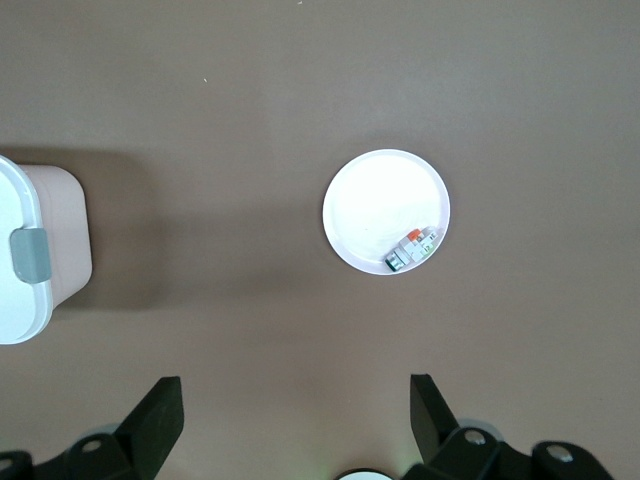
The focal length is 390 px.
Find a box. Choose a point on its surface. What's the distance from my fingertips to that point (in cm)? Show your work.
Where the fingertips would meet: at (296, 382), depth ≈ 16.4 cm
Box: at (31, 250), depth ≈ 44.4 cm
Ahead = object depth − fingertip depth = 44.4 − 16.4 = 28.0 cm
Right of the fingertips ≈ -32.7 cm
Down from the fingertips ≈ -4.9 cm
Total distance = √(ahead² + right² + down²) = √(28.0² + (-32.7)² + (-4.9)²) = 43.3 cm
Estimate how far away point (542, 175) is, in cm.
56.0
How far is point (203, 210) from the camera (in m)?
0.59
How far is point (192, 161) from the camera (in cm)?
57.1
